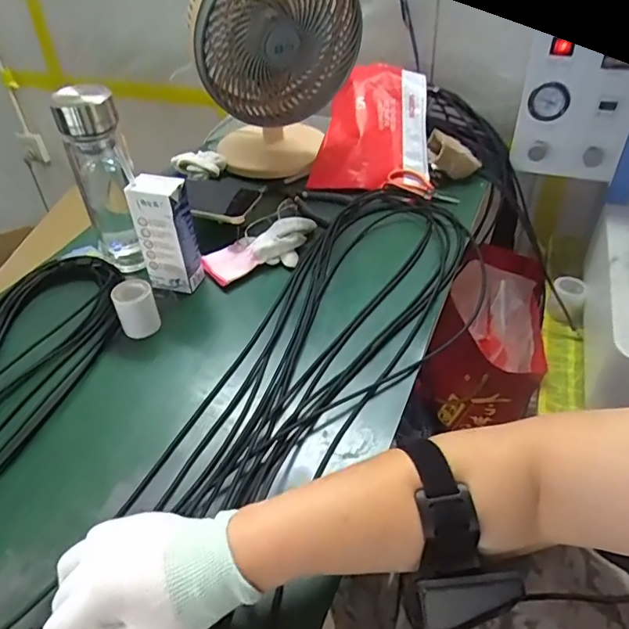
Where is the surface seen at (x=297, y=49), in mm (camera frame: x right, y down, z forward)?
(-23, -370, 732)

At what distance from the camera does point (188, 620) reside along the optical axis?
0.942 ft

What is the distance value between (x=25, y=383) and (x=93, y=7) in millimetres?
1145

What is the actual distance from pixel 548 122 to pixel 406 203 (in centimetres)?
27.5

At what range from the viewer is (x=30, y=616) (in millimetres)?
353

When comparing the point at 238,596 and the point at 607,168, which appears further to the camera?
the point at 607,168

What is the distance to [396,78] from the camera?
0.844 meters

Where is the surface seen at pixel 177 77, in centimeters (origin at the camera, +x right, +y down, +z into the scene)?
(-33.9, -58.9, 130.1)

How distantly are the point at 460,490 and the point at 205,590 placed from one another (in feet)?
0.543

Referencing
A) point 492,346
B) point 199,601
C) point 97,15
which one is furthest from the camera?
point 97,15

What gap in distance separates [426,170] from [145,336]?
485 mm

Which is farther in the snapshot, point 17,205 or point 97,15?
point 17,205

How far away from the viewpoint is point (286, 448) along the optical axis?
0.445 m

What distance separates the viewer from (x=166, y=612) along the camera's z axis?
28.5 centimetres

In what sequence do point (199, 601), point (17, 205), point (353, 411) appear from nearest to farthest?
point (199, 601) → point (353, 411) → point (17, 205)

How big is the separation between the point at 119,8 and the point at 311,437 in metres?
1.228

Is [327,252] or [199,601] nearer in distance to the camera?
[199,601]

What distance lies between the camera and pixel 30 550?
39.6 centimetres

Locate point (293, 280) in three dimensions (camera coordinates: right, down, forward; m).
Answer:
(-0.025, -0.041, 0.639)

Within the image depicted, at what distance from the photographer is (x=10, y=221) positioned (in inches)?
72.09

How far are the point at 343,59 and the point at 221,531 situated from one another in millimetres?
695

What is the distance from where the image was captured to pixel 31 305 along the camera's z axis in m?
0.605

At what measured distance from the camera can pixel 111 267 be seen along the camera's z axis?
646 millimetres
